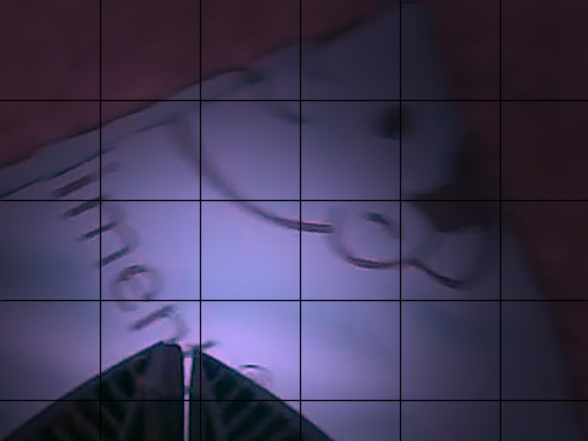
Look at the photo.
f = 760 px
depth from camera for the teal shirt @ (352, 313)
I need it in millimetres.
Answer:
225 mm.
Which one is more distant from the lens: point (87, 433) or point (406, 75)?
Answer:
Point (406, 75).
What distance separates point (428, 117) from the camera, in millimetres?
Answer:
220 mm.
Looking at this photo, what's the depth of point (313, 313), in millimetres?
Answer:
224 mm.
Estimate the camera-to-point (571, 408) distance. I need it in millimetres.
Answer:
234 mm.
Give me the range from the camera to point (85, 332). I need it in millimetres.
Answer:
215 mm.
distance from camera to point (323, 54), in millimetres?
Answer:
215 mm.
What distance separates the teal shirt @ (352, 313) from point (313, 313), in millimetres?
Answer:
11 mm.
